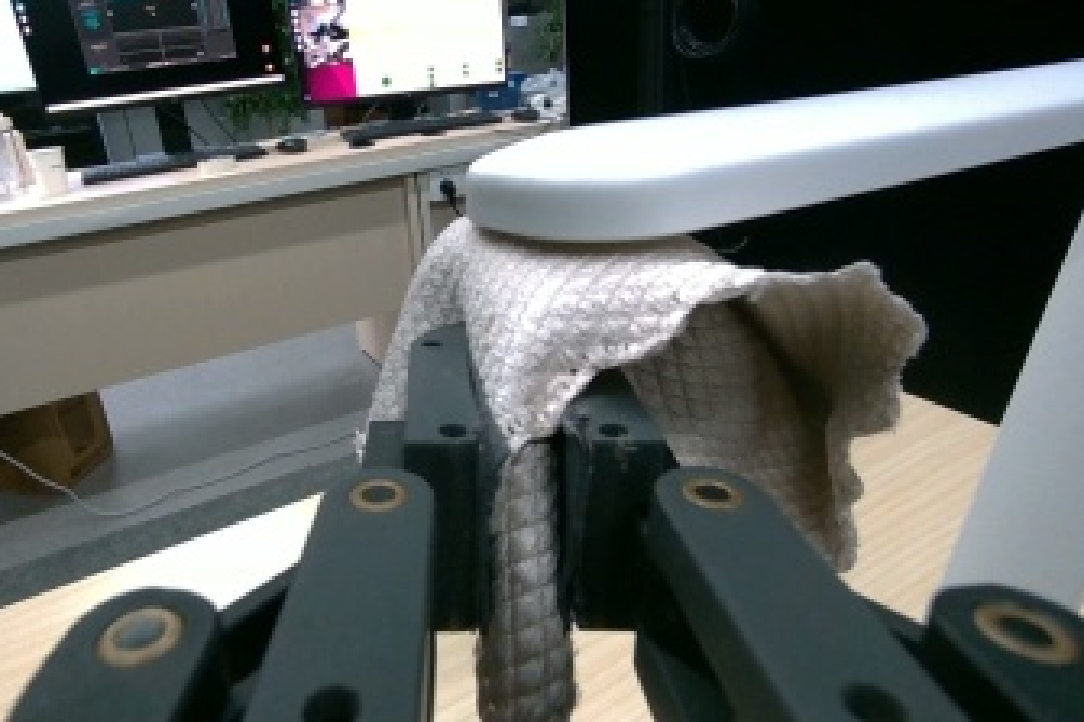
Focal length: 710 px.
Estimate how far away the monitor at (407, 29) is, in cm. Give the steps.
Physical size ≈ 59.1 cm
Endpoints: (296, 38), (502, 23)
Size in the image = √((502 - 296)² + (38 - 23)²) = 207 px
Depth = focal length · physical size / size in the image = 710 · 59.1 / 207 = 202.7 cm
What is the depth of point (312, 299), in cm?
174.8
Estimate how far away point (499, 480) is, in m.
0.084
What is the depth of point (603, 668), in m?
0.390
